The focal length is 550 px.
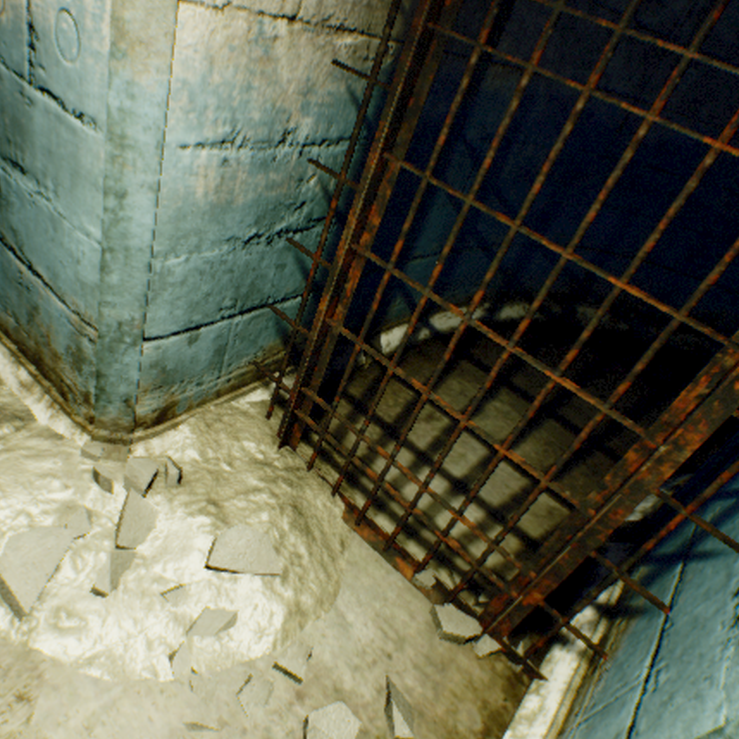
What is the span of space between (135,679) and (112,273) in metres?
1.21

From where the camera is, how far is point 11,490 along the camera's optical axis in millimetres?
1656

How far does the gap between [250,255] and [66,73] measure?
2.50 feet

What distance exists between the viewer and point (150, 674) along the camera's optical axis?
1.57 metres

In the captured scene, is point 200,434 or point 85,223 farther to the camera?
point 200,434

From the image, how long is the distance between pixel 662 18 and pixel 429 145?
178 cm

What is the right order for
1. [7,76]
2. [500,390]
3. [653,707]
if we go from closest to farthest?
[653,707]
[7,76]
[500,390]

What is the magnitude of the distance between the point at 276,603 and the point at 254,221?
1.31 metres

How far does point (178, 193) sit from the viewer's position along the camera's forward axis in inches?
61.0

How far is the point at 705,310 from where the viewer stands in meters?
4.84

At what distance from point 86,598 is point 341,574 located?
0.90 metres

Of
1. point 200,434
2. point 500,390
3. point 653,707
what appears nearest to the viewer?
point 653,707

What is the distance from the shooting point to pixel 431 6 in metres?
1.44

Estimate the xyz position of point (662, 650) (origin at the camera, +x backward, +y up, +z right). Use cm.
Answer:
(-150, -74, 76)

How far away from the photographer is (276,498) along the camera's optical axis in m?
2.11

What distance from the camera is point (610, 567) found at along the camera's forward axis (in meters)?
1.73

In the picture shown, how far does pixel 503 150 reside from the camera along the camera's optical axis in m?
3.11

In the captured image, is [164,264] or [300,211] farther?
[300,211]

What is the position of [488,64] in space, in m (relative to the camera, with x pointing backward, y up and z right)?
(-2.46, 1.30, 0.49)

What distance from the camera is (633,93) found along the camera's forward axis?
3.53 meters

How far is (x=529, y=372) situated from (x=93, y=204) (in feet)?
9.82

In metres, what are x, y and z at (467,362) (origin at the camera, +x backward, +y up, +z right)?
(-3.66, 0.04, 0.62)

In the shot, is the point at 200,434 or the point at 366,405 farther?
the point at 366,405
